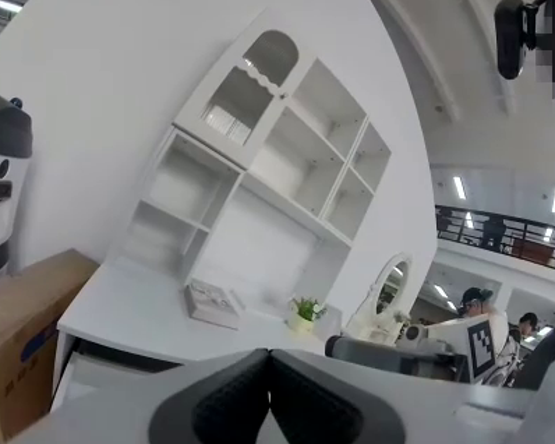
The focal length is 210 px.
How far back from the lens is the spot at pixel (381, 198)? The camera is 64.0 in from the spot at pixel (381, 198).
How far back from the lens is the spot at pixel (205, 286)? The camera is 31.9 in from the spot at pixel (205, 286).
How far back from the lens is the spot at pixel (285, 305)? The camera is 50.1 in from the spot at pixel (285, 305).
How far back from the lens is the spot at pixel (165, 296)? The camera is 24.2 in from the spot at pixel (165, 296).
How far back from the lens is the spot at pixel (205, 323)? The camera is 23.4 in from the spot at pixel (205, 323).
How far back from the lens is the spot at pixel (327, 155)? The camera is 41.9 in from the spot at pixel (327, 155).
